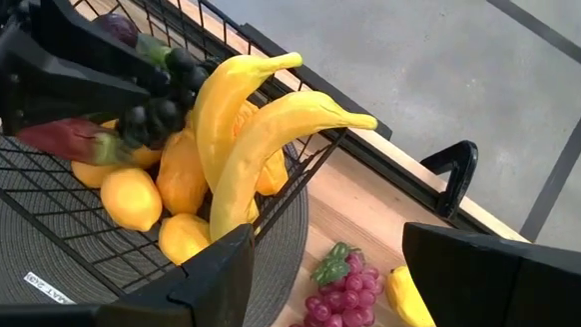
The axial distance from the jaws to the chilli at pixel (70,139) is 18.8cm.
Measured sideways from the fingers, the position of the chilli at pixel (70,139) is 21.9cm to the left.
